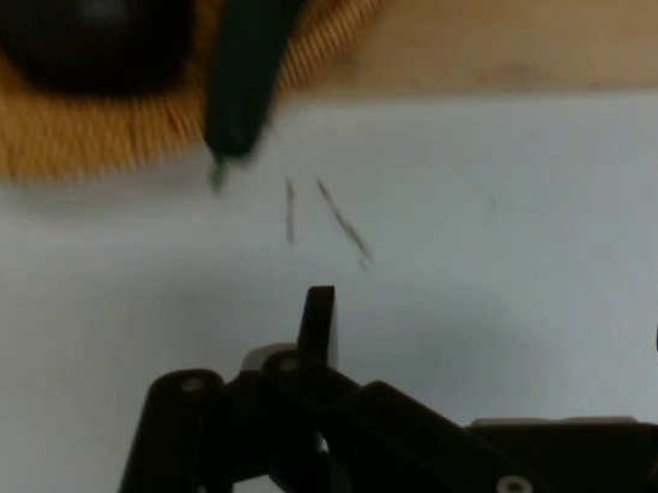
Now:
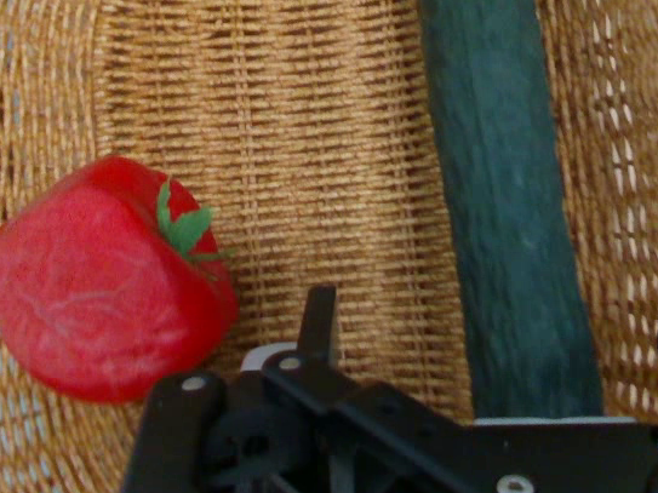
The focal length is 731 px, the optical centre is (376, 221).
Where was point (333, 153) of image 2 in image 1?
out of view
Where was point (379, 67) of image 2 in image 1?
out of view
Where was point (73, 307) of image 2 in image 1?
out of view
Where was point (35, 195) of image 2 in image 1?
out of view
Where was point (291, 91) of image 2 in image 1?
out of view
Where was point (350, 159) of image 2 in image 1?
out of view
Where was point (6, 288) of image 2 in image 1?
out of view
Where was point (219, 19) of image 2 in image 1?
out of view
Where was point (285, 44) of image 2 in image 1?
out of view
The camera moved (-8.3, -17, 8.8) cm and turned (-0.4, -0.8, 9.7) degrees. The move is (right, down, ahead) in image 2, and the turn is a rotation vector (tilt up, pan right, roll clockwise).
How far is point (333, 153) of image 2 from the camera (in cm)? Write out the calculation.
Same point in image 1: out of view, so can't triangulate
Depth ≈ 27.0 cm
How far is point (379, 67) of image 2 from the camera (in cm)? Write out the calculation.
Same point in image 1: out of view, so can't triangulate
Depth ≈ 27.1 cm
